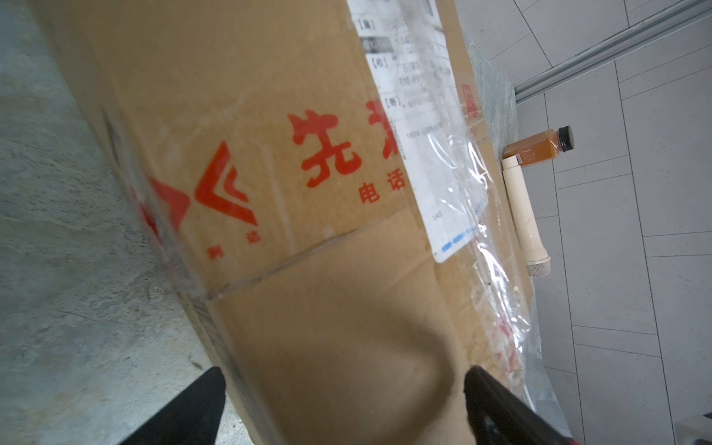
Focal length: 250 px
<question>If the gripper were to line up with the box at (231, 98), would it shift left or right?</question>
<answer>Pretty sure it's left.</answer>
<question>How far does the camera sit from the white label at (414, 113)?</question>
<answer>Somewhere near 103 mm.</answer>
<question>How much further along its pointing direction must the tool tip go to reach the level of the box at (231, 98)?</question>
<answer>It's 13 mm.</answer>
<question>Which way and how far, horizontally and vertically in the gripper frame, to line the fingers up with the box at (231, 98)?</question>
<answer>Shift 29 mm to the left and 89 mm up.</answer>
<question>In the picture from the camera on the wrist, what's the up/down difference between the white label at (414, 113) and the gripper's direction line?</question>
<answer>You need 84 mm up.</answer>
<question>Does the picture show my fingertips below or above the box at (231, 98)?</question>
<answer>The fingertips appear below the box at (231, 98) in the picture.</answer>
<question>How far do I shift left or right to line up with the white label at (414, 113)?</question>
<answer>30 mm to the right, roughly.</answer>
